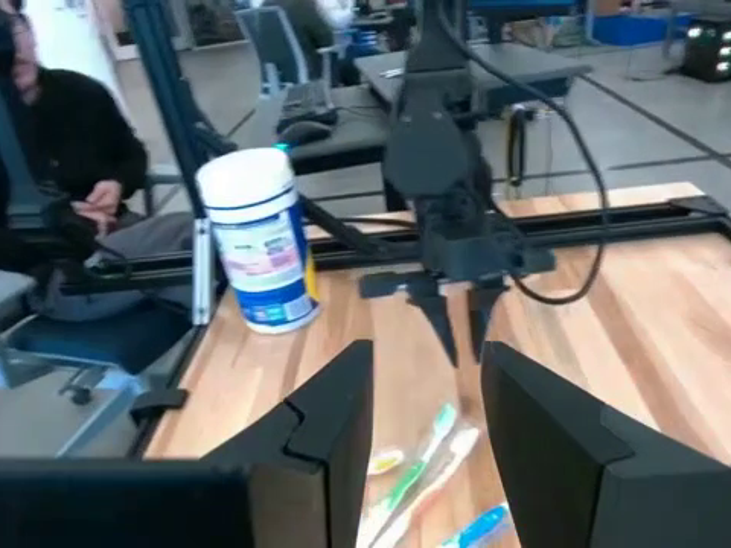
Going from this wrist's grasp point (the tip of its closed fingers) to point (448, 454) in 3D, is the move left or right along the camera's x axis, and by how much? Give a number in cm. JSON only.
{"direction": "right", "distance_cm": 6.2}

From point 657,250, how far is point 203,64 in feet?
19.759

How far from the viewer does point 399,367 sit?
1.834 ft

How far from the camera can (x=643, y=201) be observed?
30.58 inches

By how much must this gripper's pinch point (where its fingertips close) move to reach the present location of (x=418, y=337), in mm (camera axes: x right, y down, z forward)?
(50, 58, 490)

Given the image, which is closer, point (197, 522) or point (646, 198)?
point (197, 522)

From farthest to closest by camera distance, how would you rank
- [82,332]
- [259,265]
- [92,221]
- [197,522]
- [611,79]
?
[611,79]
[82,332]
[92,221]
[259,265]
[197,522]

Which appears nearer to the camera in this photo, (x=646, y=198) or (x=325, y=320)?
(x=325, y=320)

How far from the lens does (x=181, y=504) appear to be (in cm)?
3.6

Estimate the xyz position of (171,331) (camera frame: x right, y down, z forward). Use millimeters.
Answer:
(-534, 157, 1377)

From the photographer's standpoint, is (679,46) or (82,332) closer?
(82,332)

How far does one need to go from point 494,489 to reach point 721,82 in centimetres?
547.1

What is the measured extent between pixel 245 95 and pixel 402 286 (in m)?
4.923

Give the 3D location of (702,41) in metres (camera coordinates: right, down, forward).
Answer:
(3.118, -2.148, 4.439)

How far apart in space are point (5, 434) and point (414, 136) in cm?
203.8

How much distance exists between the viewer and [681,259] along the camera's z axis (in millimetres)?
655

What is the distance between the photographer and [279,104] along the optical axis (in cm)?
137.6

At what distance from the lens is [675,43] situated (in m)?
5.192

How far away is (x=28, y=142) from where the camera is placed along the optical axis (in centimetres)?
71.4

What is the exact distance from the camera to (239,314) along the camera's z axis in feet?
2.285

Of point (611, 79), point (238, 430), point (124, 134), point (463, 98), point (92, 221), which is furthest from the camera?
point (611, 79)

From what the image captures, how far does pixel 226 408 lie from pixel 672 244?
2.091 feet

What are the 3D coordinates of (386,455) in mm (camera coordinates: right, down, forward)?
(19, 169, 458)

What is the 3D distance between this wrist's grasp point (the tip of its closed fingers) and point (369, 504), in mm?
359

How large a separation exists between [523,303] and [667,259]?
223mm

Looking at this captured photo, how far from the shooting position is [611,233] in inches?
28.10

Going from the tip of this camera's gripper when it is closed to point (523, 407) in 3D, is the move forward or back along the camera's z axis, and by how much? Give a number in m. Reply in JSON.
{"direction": "back", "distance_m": 0.030}
